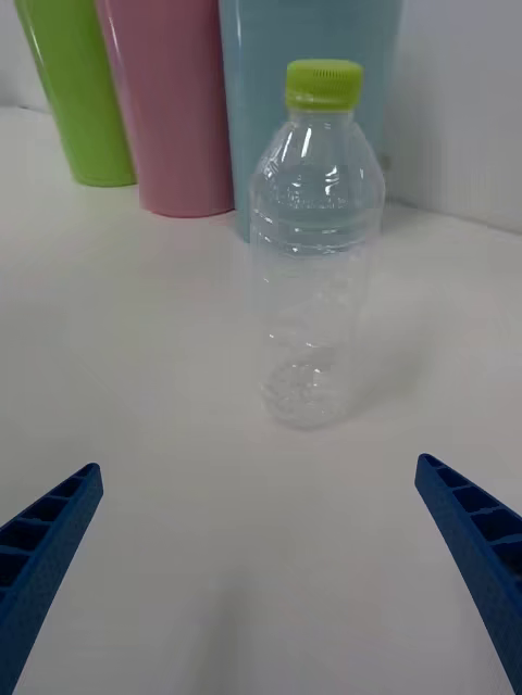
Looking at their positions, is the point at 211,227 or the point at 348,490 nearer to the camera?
the point at 348,490

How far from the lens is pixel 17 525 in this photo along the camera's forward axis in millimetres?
111

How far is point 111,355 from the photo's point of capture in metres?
0.341

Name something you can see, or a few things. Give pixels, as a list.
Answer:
- bottle [313, 262]

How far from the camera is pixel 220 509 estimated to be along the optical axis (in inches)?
9.57

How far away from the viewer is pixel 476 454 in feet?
0.872

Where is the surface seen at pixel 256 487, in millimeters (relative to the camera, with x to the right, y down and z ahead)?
(0, 81, 253)

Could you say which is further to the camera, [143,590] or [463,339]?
[463,339]

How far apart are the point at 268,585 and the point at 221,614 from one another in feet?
0.085

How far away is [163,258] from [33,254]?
147 mm

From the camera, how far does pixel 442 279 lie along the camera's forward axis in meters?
0.410

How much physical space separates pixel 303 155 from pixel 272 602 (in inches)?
8.24

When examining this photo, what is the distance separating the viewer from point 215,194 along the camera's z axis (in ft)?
1.672

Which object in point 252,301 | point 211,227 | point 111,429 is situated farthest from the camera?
point 211,227

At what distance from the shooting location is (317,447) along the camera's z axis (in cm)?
27.3

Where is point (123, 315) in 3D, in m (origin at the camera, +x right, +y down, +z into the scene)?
(-0.118, -0.031, 0.379)

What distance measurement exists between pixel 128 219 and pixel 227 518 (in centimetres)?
40.5

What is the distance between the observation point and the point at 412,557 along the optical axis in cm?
22.1
